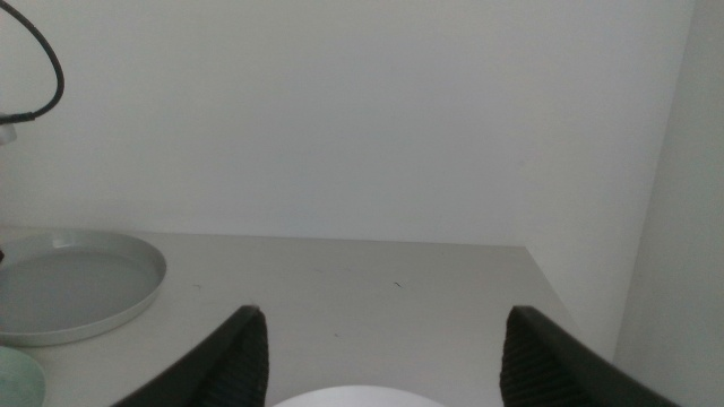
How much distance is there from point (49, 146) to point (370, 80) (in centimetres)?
40.6

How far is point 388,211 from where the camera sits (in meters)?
0.643

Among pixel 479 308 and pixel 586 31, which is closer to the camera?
pixel 479 308

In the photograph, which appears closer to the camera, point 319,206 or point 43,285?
point 43,285

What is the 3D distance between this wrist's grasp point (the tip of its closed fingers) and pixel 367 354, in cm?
32.0

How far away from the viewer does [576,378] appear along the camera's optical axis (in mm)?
85

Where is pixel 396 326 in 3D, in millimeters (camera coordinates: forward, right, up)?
(467, 38, -110)

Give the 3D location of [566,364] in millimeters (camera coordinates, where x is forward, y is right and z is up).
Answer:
(89, 37, -27)

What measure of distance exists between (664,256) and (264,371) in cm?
60.6

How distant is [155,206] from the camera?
0.660 metres

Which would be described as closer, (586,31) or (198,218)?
(586,31)

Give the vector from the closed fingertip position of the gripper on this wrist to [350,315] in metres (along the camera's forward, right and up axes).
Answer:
(0.364, -0.011, -0.072)

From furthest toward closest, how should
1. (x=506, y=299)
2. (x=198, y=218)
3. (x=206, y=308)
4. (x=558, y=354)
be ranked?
(x=198, y=218) > (x=506, y=299) > (x=206, y=308) > (x=558, y=354)

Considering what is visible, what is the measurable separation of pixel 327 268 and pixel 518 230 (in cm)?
24.9

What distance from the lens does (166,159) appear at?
0.637 metres

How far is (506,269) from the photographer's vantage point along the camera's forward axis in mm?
588

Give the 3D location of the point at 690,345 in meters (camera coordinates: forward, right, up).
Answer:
(0.533, 0.350, -0.145)

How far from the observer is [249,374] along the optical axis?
101 millimetres

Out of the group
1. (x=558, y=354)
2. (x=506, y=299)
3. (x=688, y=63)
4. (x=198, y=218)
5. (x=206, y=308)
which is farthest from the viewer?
(x=198, y=218)

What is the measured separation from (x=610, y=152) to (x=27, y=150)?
0.712m

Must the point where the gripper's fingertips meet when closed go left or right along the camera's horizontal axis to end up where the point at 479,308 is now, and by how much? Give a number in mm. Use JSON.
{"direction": "right", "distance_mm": 115}

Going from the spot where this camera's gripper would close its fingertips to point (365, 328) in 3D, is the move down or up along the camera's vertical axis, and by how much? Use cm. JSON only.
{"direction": "down", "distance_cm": 7.9}

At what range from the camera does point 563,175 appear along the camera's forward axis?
2.029 feet

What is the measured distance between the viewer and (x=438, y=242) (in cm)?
65.3

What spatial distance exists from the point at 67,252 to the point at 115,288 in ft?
0.414

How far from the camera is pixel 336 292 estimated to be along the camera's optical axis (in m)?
0.526

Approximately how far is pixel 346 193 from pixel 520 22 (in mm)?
278
